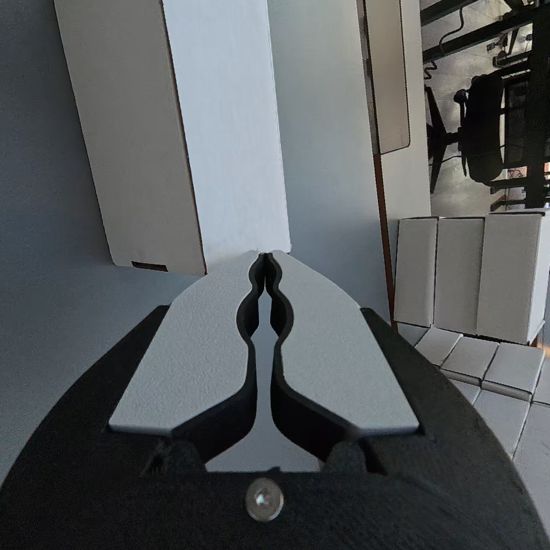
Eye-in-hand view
Q1. Camera distance of the spot at pixel (127,338)? Answer in mm. Reply in plain English.
A1. About 83 mm.

Q2. What's the distance to the spot at pixel (431,24) from the camera position? Answer in mm. Reply in plain English.
A2. 2176 mm or so.

Q3. How far away does the spot at pixel (42,321) sit from the point where this was shot? Answer in mm. Reply in plain English.
A3. Roughly 177 mm.

Q4. what depth is the spot at pixel (354,236) at
Answer in mm. Reply in plain English.
A4. The camera is 400 mm from the spot at pixel (354,236).

Q5. ok so the spot at pixel (378,4) and the spot at pixel (403,166), which one is further away from the camera in this shot
Reply in plain English.
A5. The spot at pixel (403,166) is further away.

Q6. What's the range from the camera to the spot at pixel (441,237)? Answer in mm. Reply in plain English.
A6. It's about 442 mm away.

Q7. The spot at pixel (378,4) and the spot at pixel (441,237): distance? Answer in mm. Reply in plain English.
A7. Around 297 mm, point to point.

Q8. Report the point-to-point distance between the spot at pixel (42,321) and the spot at pixel (127,338). Answer in mm. Reply in plain English.
A8. It comes to 132 mm.

